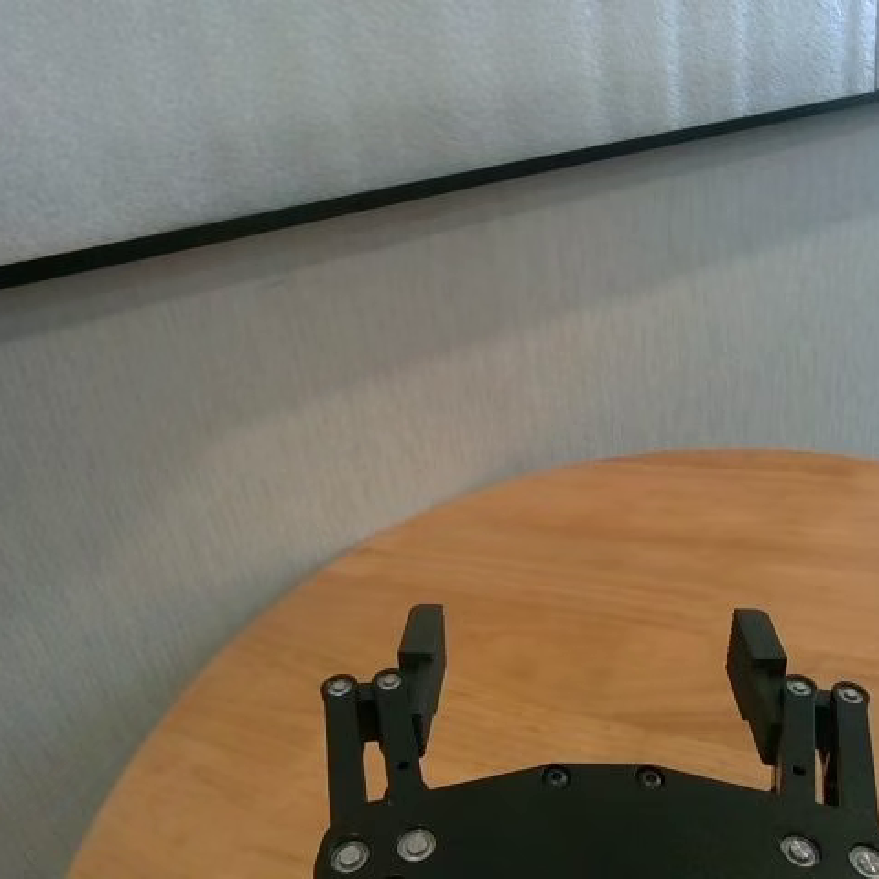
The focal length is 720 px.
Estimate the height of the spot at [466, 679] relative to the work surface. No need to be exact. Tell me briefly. The spot at [466, 679] is 0.00 metres above the work surface.
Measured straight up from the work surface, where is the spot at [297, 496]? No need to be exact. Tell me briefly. Measured up from the work surface, the spot at [297, 496] is at 0.06 metres.
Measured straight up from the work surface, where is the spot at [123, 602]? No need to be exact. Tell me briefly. Measured up from the work surface, the spot at [123, 602] is at 0.03 metres.
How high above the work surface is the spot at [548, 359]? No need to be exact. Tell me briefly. The spot at [548, 359] is 0.08 metres above the work surface.
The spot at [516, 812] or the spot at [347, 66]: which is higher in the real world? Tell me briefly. The one that's higher is the spot at [347, 66].
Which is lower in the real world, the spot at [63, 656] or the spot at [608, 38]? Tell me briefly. The one that's lower is the spot at [63, 656].
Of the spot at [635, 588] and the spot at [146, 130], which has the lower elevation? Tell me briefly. The one that's lower is the spot at [635, 588].
